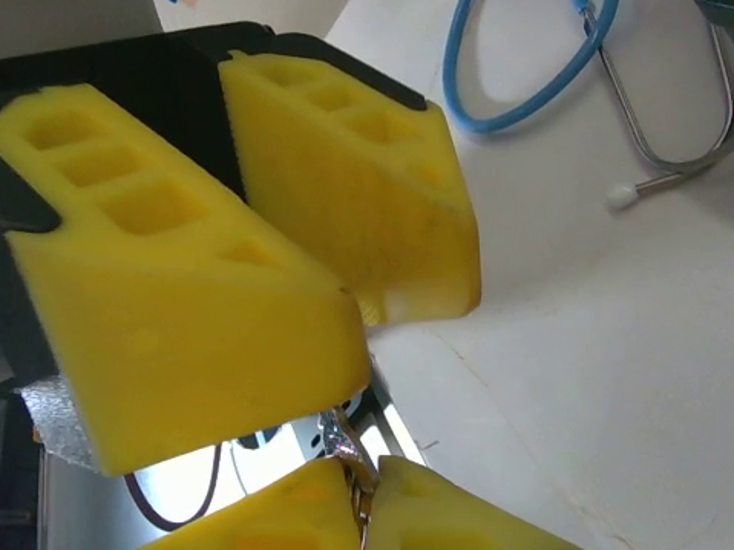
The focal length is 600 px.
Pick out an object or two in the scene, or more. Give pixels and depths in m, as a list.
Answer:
- blue-tubed stethoscope (541, 100): 0.337 m

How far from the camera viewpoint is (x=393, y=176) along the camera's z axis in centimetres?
8.9

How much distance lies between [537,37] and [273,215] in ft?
1.04

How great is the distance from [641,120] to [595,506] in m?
0.19

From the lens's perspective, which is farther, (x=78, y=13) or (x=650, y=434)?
(x=650, y=434)

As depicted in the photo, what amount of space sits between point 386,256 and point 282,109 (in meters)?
0.03

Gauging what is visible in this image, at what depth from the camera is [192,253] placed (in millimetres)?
68

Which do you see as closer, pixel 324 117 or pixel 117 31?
pixel 324 117

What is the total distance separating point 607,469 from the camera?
262 millimetres

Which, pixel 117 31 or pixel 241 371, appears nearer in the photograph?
pixel 241 371

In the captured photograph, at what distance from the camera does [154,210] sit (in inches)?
3.05

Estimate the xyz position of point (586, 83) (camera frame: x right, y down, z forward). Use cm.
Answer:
(12.1, -10.6, 33.6)

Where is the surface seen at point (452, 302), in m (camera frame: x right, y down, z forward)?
(0.013, 0.004, 0.091)

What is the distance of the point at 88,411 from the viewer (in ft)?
0.23

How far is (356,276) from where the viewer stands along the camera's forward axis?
10.5cm

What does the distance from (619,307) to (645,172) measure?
0.07 m

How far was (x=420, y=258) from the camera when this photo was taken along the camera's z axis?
0.301 feet

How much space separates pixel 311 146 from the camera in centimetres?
10.0
